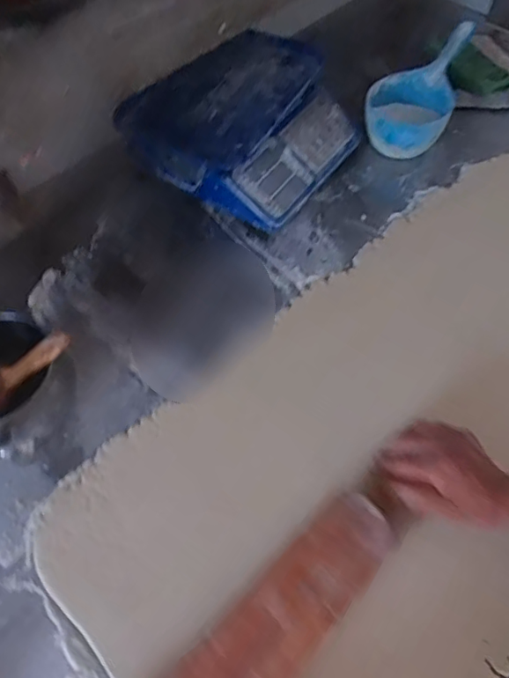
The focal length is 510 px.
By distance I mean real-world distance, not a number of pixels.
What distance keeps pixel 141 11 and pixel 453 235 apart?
502 mm

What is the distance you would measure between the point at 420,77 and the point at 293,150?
0.23 metres

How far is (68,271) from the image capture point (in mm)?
750

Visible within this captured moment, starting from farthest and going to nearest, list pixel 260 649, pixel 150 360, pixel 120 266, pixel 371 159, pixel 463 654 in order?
pixel 371 159
pixel 120 266
pixel 150 360
pixel 463 654
pixel 260 649

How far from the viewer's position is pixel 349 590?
442 mm

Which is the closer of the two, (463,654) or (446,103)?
(463,654)

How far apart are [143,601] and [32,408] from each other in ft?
0.80

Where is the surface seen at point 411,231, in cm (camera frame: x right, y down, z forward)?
(22.7, -15.6, 73.3)

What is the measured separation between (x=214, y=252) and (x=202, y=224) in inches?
2.70

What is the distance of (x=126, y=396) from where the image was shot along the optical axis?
62.7 cm

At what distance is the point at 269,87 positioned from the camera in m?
0.76

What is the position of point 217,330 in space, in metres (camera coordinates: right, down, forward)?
(-0.052, -0.012, 0.711)

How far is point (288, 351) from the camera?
64.0 centimetres

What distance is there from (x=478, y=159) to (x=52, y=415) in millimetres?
720

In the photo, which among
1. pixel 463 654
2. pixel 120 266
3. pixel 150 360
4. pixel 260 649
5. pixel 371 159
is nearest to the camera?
pixel 260 649

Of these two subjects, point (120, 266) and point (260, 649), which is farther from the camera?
point (120, 266)

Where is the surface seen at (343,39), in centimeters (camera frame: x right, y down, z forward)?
(15.7, -53.1, 89.9)

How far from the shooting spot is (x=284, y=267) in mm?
722

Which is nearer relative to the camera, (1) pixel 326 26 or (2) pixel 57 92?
(2) pixel 57 92

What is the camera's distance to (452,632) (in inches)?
18.88

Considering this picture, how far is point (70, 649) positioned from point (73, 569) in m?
0.07

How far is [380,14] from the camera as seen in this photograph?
87.0 centimetres

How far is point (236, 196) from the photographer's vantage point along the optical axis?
725 millimetres
